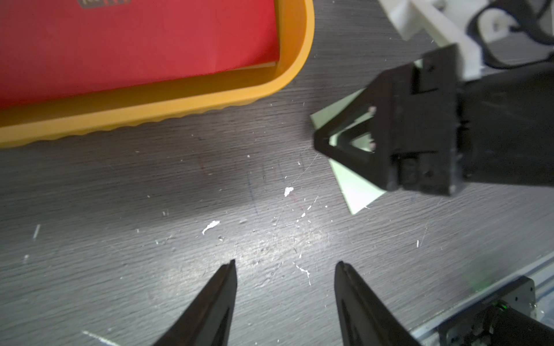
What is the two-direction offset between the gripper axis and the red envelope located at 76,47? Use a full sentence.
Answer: The sideways and vertical offset from the gripper's axis to the red envelope located at 76,47 is 14.6 centimeters left and 9.7 centimeters up.
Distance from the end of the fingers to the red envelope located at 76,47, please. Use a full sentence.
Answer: Measured at the fingertips, my distance to the red envelope located at 76,47 is 20.0 centimeters.
